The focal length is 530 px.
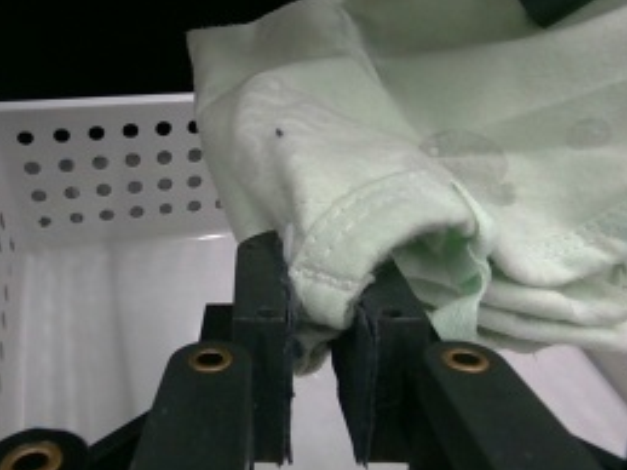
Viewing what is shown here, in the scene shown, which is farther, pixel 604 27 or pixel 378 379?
pixel 604 27

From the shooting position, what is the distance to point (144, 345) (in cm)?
22.9

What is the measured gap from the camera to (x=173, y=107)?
0.758 ft

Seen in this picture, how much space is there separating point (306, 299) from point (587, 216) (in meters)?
0.057

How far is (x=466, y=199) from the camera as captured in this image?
0.096 m

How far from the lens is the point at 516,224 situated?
111 millimetres

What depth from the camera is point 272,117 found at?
0.373 feet

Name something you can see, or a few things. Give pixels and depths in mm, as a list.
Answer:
- cloth (429, 195): 94 mm

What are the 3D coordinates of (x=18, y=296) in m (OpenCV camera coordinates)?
(-0.134, 0.028, 0.226)

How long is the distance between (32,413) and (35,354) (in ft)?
0.091

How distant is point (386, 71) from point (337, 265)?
0.206ft

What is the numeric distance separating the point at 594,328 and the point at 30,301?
0.735 feet

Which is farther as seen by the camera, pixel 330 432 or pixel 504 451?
pixel 330 432

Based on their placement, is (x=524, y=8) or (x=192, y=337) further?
(x=192, y=337)

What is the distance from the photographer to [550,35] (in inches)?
4.14

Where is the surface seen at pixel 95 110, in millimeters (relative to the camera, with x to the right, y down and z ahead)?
(-94, -54, 219)

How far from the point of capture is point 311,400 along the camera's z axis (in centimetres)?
22.7

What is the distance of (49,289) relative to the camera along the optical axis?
24.0 centimetres
